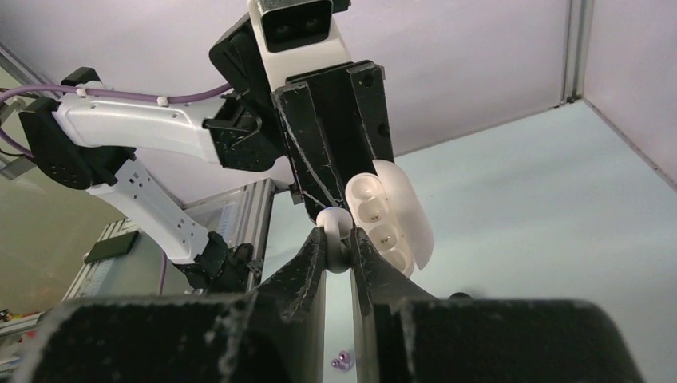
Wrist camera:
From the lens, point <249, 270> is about 70.7 cm away.
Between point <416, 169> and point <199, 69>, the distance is 49.3 cm.
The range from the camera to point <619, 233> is 49.5 cm.
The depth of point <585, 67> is 67.2 cm.
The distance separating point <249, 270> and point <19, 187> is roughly 149.3 cm.
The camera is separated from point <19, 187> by 151.4 cm.
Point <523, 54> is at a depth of 68.2 cm.
